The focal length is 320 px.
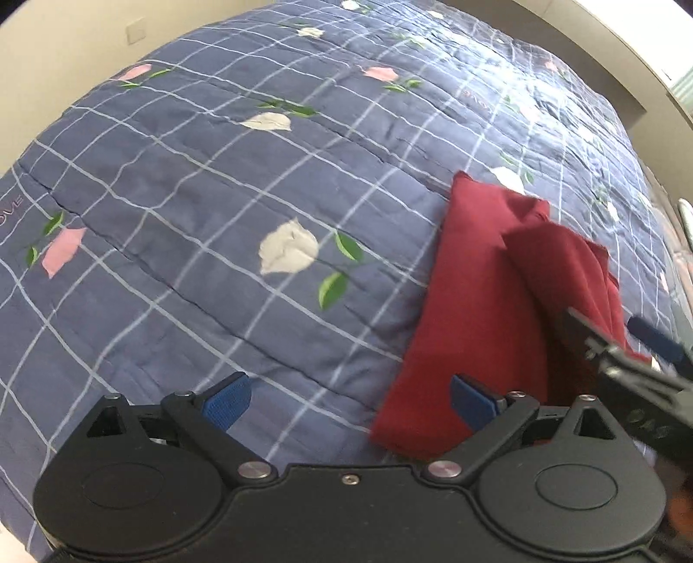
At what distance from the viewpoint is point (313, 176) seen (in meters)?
0.276

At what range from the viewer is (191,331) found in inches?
8.08

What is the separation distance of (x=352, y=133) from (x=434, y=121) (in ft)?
0.415

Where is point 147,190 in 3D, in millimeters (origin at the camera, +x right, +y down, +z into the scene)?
(-178, -95, 232)

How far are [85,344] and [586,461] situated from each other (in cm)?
27.4

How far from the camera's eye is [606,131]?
57.8cm

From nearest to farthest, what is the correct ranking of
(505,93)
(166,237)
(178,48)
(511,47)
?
(166,237) < (178,48) < (505,93) < (511,47)

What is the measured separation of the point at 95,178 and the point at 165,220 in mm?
106

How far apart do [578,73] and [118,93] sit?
222.1cm

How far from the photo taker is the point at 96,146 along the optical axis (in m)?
0.230

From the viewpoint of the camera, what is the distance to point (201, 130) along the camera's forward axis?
0.881 feet

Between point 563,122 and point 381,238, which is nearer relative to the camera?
point 381,238

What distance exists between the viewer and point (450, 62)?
47.0 cm

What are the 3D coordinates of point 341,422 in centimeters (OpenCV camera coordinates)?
(-0.7, 8.3, 21.0)

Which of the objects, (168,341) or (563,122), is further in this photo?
(563,122)

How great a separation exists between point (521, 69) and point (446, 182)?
63.8cm

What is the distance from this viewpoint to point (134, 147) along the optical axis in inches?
9.52

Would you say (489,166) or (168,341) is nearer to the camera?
(168,341)

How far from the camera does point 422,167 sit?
1.063ft

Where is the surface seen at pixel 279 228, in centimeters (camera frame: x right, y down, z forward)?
(-5.7, -5.6, 24.7)

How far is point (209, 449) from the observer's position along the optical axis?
0.065m

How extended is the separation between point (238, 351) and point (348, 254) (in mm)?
112

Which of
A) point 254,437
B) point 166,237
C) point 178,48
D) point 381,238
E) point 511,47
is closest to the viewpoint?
point 254,437
